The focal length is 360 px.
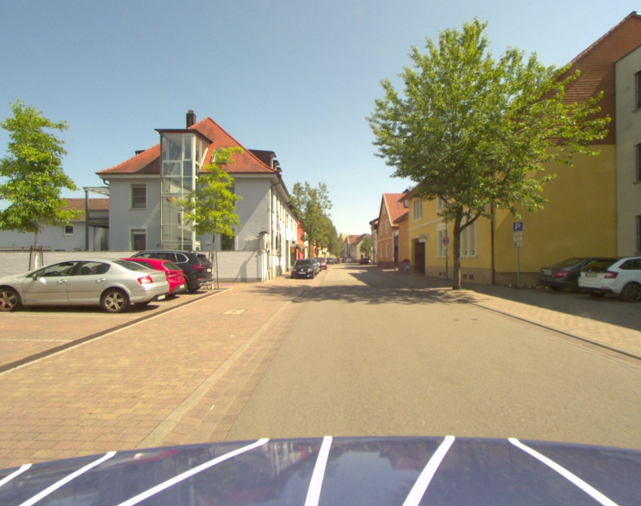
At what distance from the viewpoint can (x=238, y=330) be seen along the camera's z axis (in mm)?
8122

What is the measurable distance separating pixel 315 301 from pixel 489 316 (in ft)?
20.6

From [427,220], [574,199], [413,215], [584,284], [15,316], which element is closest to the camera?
[15,316]

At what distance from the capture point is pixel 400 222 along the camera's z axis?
128 ft

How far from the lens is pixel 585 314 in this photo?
31.8 ft

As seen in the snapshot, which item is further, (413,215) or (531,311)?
(413,215)

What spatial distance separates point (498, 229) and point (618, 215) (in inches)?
228

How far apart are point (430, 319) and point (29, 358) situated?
832cm

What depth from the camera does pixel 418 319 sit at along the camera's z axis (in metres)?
9.06

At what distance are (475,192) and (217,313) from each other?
10676mm

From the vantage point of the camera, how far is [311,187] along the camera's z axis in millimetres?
30534

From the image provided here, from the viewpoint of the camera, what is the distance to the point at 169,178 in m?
23.7

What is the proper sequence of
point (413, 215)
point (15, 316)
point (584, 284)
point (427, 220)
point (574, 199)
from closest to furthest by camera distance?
point (15, 316)
point (584, 284)
point (574, 199)
point (427, 220)
point (413, 215)

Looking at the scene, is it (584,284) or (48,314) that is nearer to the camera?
(48,314)

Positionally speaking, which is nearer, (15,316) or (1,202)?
(15,316)

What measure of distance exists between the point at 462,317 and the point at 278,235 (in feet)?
70.8

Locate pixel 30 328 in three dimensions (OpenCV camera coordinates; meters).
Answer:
(-6.52, 1.71, 8.26)

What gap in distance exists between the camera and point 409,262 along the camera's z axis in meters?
34.4

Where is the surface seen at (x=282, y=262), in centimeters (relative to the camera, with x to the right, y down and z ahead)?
(-330, 89, 3176)

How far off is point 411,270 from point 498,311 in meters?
24.0

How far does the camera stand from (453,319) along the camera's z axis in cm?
924

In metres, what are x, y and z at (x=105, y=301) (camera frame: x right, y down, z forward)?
(-5.59, 1.28, 9.54)

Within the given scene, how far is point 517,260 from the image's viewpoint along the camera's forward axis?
1754 cm
